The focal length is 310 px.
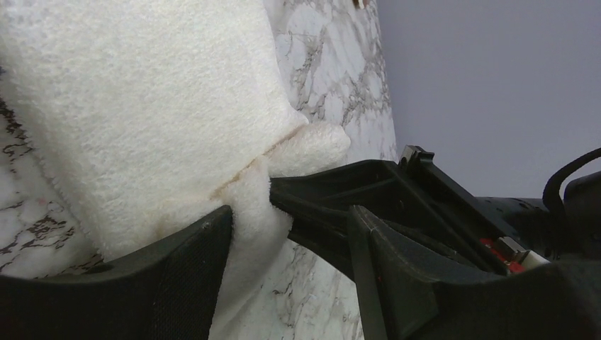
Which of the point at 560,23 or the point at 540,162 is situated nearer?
the point at 560,23

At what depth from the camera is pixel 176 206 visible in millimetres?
131

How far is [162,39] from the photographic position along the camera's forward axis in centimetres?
12.8

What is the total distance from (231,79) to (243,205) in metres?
0.068

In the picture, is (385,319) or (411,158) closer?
(385,319)

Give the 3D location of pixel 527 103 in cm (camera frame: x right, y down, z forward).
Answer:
(45.8, -14.5, 62.0)

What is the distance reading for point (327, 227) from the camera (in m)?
0.163

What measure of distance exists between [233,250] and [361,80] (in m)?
0.386

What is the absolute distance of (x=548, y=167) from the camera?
0.654 metres

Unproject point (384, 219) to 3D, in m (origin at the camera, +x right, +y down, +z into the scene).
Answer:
(0.044, 0.025, 0.166)

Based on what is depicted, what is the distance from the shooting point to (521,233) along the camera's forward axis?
0.552ft

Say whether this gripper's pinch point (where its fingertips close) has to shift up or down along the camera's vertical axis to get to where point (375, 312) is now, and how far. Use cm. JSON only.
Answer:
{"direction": "down", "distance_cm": 2.6}

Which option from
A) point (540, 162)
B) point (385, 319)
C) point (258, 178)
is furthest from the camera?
point (540, 162)

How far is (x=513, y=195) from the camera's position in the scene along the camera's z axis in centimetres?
70.5

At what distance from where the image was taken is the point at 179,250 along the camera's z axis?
0.089m

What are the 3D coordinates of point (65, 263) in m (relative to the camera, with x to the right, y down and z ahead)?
(-0.080, 0.030, 0.103)

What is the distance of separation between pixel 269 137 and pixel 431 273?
0.467 ft

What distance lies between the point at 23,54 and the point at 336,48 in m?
0.335

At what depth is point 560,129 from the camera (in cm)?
61.8

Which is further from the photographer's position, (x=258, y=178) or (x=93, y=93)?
(x=258, y=178)

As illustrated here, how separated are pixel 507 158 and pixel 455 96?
183 millimetres

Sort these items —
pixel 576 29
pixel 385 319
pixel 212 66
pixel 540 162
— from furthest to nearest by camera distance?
pixel 540 162 > pixel 576 29 > pixel 212 66 > pixel 385 319

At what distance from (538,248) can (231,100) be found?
0.188 metres

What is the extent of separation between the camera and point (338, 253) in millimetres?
167

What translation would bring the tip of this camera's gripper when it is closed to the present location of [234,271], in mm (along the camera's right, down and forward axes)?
(-28, 32, 8)

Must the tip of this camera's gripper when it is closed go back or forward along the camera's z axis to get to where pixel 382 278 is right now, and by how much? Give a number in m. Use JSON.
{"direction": "back", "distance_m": 0.059}

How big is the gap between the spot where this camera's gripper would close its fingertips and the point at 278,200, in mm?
22
